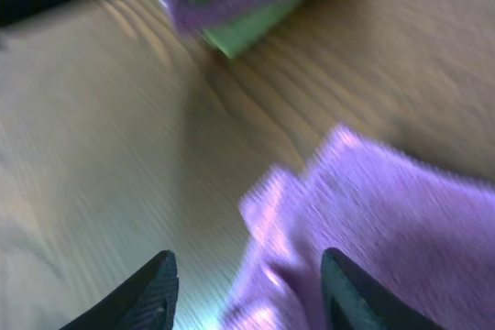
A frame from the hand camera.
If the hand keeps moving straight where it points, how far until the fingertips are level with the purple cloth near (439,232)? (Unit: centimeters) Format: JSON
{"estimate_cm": 5.1}

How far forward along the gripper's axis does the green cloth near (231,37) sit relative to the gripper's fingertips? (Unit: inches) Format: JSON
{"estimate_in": 6.6}

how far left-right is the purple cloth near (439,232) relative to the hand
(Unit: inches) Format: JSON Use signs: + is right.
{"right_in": 3.9}

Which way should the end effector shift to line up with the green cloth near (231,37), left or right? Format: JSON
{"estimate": "left"}

